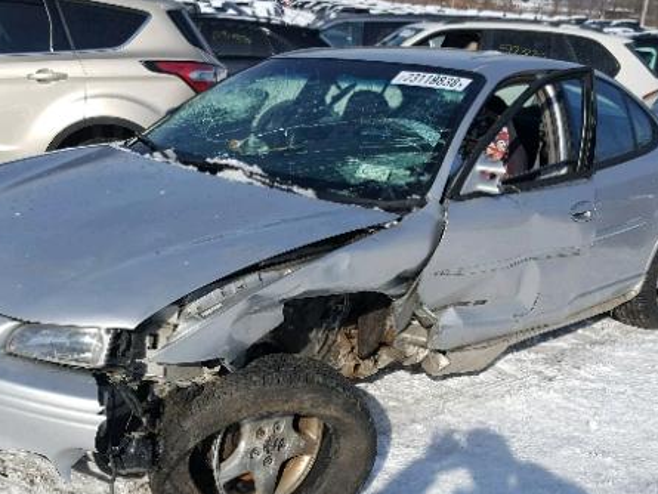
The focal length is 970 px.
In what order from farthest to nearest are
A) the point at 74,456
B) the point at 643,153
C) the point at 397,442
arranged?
1. the point at 643,153
2. the point at 397,442
3. the point at 74,456

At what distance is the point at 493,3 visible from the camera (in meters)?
80.6

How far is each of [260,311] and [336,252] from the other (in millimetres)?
376

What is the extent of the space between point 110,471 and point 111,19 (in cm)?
446

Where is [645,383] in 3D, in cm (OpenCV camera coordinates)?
(155, 67, 480)

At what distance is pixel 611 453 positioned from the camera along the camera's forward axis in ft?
13.1

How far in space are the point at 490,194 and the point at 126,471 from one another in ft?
5.99

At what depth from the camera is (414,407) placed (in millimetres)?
4222

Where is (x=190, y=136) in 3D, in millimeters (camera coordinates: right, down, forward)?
(-625, -495, 4321)

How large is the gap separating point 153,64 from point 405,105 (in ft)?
9.68

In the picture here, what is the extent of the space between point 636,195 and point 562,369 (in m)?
0.92

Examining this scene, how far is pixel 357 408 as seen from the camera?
3.25m

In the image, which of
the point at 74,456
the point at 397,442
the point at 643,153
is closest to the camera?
the point at 74,456

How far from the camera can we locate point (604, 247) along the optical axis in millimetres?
4589

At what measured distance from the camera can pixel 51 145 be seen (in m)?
6.28

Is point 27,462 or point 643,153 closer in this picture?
point 27,462

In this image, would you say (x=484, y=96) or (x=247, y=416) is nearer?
(x=247, y=416)

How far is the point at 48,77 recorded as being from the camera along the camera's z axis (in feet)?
20.5

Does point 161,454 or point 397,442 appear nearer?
point 161,454

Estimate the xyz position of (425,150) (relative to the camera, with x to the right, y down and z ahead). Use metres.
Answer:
(0.38, -0.39, 3.87)

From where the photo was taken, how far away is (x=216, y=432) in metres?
2.97

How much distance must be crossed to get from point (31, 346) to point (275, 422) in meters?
0.82

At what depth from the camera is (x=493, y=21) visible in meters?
10.7
